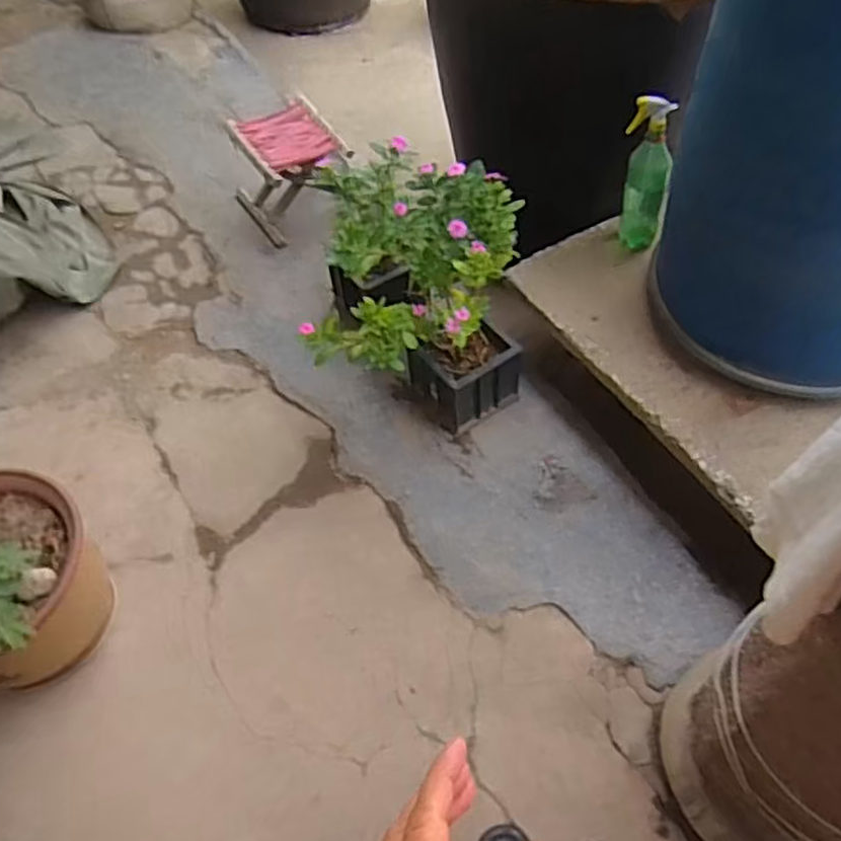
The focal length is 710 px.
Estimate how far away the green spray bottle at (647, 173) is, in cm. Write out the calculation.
Edge pixels: (653, 96), (636, 252)
Physical span ≈ 32.5 cm
Span in pixels = √((653 − 636)² + (252 − 96)²) = 157 px
Depth = focal length × physical span ÷ span in pixels = 710 × 32.5 ÷ 157 = 147.0 cm
